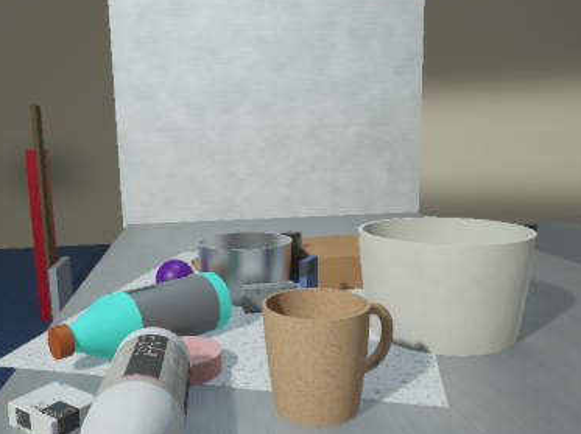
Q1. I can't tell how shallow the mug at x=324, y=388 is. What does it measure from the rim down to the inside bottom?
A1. Approximately 0.074 m.

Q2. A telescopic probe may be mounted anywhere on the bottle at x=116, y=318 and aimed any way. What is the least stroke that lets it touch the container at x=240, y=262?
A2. Approximately 0.062 m.

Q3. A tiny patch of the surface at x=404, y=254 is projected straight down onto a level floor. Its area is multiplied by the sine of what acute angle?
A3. Approximately 3°.

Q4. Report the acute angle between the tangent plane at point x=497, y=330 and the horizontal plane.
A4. Approximately 82°.

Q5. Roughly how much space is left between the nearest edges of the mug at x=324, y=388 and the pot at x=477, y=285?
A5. Approximately 0.068 m.

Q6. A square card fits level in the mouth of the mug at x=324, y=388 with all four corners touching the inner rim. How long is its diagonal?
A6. Approximately 0.076 m.

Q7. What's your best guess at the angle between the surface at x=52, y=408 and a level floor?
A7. Approximately 0°.

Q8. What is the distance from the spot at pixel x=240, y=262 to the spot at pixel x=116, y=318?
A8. Approximately 0.208 m.

